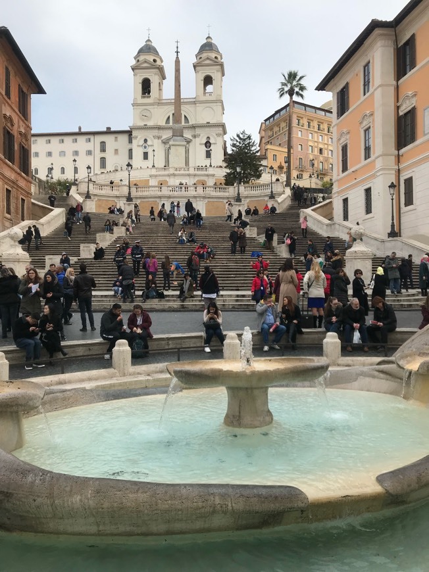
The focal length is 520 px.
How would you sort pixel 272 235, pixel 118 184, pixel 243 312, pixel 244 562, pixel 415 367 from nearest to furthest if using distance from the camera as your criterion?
pixel 244 562 → pixel 415 367 → pixel 243 312 → pixel 272 235 → pixel 118 184

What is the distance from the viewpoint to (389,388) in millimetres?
7520

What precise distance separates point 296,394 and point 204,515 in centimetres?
444

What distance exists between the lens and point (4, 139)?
102 feet

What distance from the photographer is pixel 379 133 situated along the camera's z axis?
91.6 feet

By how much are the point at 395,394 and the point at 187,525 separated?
474 centimetres

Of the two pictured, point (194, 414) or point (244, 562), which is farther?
point (194, 414)

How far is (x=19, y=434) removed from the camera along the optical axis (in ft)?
18.1

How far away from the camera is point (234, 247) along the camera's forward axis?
25.3 meters

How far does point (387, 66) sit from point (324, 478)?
1098 inches

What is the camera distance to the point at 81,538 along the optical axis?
3.66 m

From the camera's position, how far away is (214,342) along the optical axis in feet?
36.6

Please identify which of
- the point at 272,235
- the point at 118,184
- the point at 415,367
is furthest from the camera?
the point at 118,184

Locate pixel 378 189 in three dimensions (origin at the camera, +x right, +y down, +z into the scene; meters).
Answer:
(8.93, -5.30, 28.23)

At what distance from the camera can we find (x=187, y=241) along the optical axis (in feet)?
92.4

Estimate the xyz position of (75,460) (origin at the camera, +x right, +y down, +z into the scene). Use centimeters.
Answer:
(-137, 173, 511)

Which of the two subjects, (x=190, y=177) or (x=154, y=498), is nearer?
(x=154, y=498)

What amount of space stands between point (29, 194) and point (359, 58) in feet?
76.5

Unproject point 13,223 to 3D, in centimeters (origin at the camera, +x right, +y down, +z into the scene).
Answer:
(-1255, -392, 3228)

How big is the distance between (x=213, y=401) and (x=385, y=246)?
19364mm

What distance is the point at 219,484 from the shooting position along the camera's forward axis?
3703mm

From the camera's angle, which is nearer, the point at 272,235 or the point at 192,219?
the point at 272,235

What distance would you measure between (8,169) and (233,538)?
31.8 m
